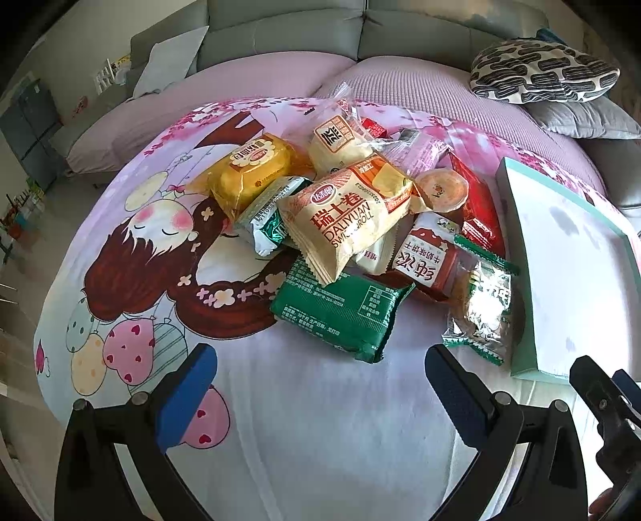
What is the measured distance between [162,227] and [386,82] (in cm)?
48.8

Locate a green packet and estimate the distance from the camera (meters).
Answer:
[344,310], 0.140 meters

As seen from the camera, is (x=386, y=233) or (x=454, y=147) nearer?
(x=386, y=233)

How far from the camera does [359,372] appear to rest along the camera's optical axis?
145 millimetres

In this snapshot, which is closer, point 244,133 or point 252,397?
point 252,397

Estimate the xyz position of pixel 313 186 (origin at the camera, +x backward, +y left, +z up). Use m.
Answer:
(-0.147, 0.004, 0.056)

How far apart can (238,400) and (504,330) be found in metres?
0.18

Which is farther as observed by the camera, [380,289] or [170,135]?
[170,135]

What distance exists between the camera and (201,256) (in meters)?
0.20

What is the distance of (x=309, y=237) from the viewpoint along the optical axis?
14.4cm

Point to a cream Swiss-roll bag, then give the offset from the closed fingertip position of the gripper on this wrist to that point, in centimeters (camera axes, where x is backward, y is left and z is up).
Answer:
[348, 218], offset (-0.8, -1.7, 6.8)

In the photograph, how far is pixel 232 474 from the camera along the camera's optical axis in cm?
11.2

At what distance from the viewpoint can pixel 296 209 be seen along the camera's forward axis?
0.474ft

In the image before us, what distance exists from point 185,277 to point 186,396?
13.7 cm

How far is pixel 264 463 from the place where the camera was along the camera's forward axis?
0.385ft

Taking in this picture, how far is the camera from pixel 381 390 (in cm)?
13.8

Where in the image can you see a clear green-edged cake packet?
[486,306]

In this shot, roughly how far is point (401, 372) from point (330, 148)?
0.572ft

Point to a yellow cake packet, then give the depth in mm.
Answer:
(252, 170), 183 mm

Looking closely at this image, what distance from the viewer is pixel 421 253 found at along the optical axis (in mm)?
160

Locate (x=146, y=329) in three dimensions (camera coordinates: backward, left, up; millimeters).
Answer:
(-165, 144, -45)

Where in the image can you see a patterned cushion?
(540,72)

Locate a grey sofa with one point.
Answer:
[280,36]
